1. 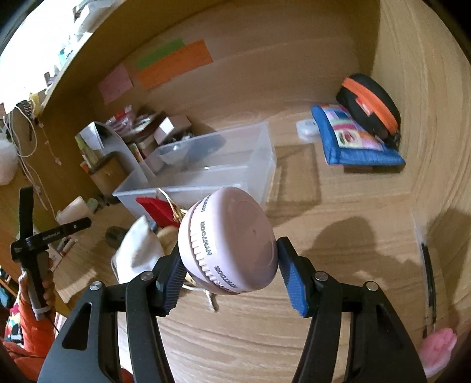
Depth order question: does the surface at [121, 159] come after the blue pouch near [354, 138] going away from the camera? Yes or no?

Yes

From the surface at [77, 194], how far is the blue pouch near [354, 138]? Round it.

69 cm

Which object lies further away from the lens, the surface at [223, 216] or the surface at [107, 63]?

The surface at [107, 63]

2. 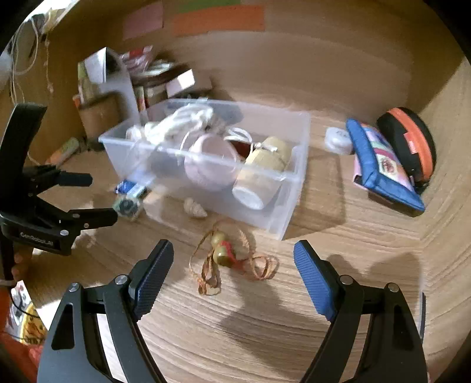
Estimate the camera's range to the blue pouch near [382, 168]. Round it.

17 cm

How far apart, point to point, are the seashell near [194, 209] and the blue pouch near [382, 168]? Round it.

24 cm

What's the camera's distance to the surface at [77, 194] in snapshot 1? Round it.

41 cm

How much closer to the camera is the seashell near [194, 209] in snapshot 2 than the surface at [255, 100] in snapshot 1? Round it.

18 cm

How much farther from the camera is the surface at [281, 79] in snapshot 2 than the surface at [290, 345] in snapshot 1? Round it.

19 cm

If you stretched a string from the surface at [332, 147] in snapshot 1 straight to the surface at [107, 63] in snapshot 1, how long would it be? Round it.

60 cm

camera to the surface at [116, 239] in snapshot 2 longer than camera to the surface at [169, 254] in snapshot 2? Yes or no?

Yes

